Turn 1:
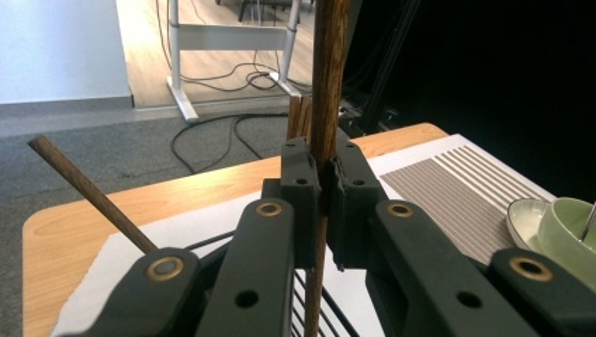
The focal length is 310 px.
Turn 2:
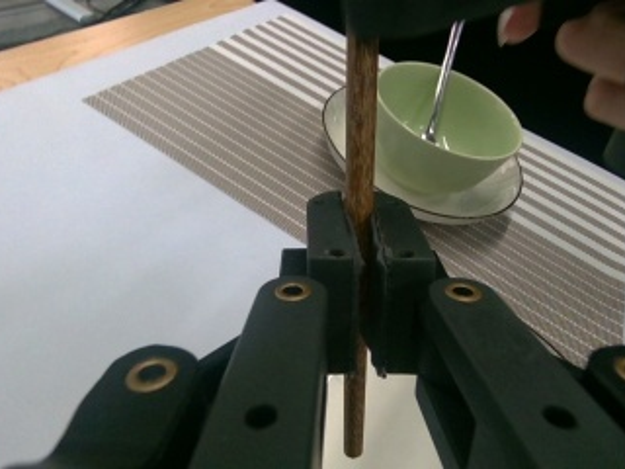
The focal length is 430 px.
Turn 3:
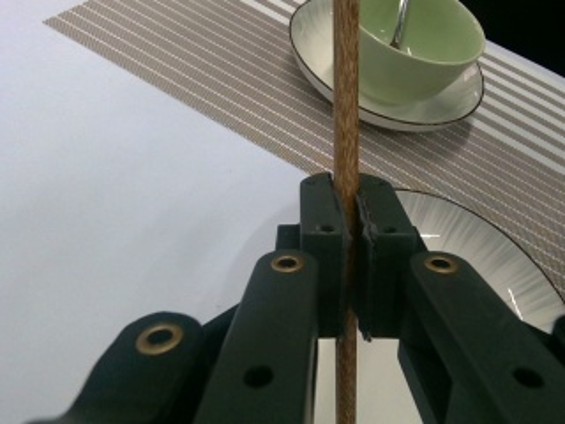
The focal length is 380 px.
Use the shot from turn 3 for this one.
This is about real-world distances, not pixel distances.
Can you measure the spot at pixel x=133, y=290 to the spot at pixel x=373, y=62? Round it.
9 inches
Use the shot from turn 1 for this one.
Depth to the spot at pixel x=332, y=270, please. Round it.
14 inches
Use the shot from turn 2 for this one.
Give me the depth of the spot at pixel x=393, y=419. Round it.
9 inches
